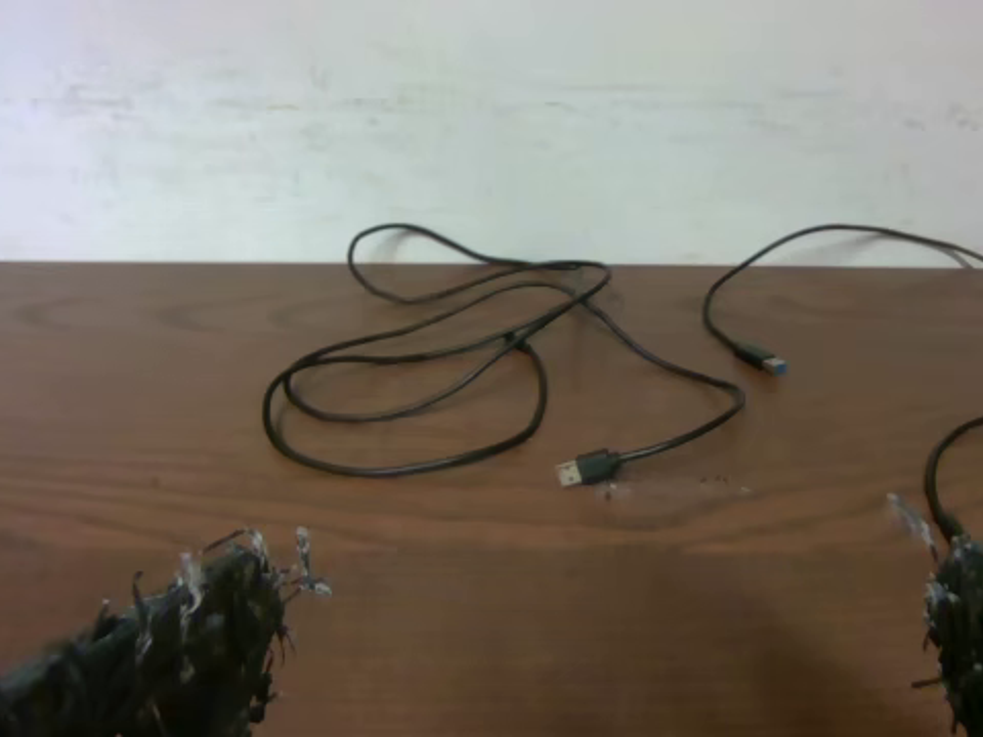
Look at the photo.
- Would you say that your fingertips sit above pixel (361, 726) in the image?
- yes
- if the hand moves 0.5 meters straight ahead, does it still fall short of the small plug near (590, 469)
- no
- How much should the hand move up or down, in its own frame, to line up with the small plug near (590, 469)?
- down by 0.126 meters
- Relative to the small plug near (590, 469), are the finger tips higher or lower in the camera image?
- lower
